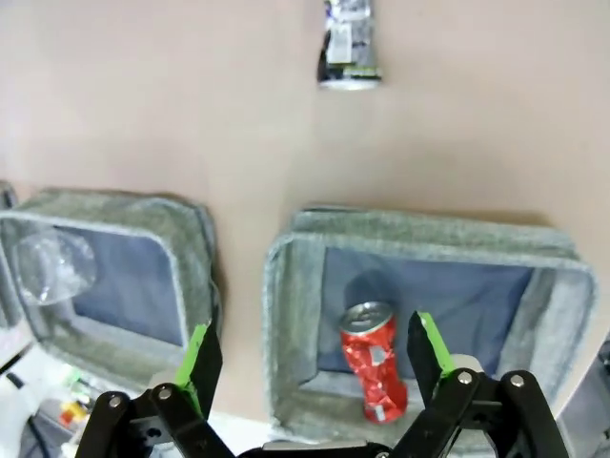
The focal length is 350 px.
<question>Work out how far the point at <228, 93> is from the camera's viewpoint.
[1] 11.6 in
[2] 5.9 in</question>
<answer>[1] 11.6 in</answer>
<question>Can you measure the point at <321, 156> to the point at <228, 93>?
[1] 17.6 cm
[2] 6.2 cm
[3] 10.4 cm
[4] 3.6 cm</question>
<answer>[3] 10.4 cm</answer>
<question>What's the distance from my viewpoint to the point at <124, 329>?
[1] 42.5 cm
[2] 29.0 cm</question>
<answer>[1] 42.5 cm</answer>
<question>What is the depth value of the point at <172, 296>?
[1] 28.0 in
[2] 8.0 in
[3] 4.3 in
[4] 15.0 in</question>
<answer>[4] 15.0 in</answer>
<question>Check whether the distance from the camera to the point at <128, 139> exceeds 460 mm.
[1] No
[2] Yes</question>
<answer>[1] No</answer>
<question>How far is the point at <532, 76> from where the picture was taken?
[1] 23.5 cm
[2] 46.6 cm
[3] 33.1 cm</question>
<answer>[1] 23.5 cm</answer>
